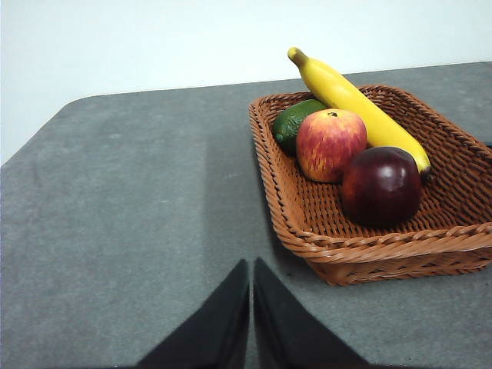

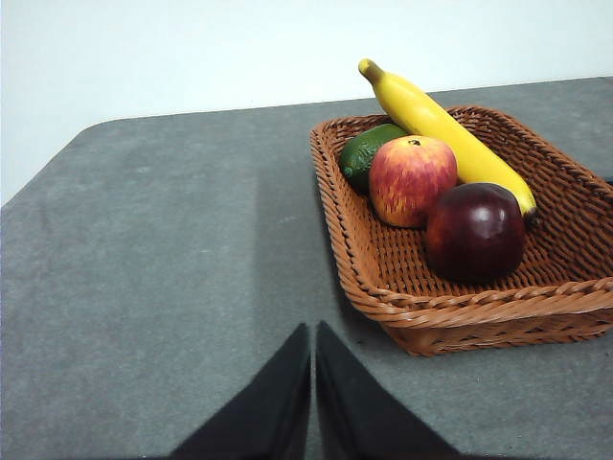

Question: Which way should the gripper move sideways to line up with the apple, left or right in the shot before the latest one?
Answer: Right

